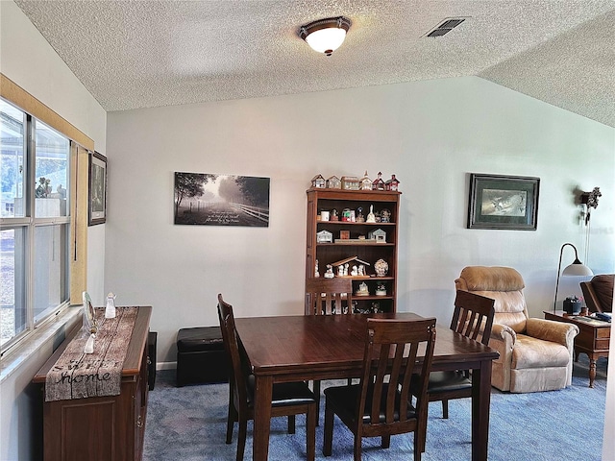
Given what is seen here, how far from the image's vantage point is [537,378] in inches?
156

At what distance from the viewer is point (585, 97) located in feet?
15.9

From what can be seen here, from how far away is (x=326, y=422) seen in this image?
282cm

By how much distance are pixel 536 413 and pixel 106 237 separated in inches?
155

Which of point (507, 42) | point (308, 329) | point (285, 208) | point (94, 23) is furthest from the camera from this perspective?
point (285, 208)

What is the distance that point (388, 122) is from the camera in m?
4.81

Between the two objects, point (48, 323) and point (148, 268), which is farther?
point (148, 268)

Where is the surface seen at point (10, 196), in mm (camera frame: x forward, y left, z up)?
(2014, 1336, 153)

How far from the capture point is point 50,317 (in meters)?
2.54

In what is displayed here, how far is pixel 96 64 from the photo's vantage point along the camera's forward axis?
2.72 metres

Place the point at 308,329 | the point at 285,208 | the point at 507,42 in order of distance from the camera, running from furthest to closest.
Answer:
the point at 285,208
the point at 507,42
the point at 308,329

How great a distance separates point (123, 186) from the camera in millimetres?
4117

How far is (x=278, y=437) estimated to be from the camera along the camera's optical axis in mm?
3059

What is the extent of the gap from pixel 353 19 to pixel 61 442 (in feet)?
8.93

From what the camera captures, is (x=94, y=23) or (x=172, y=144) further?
(x=172, y=144)

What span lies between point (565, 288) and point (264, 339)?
4.39m

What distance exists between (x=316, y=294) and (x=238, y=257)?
3.62 ft

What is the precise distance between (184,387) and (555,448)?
2.86 metres

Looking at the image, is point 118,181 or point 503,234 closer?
point 118,181

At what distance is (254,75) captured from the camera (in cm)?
359

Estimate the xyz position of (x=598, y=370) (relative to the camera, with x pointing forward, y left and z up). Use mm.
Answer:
(4668, -3026, -1456)

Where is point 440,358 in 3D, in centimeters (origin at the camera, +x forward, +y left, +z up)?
(254, -76, -73)

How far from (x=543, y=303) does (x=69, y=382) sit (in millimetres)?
5225
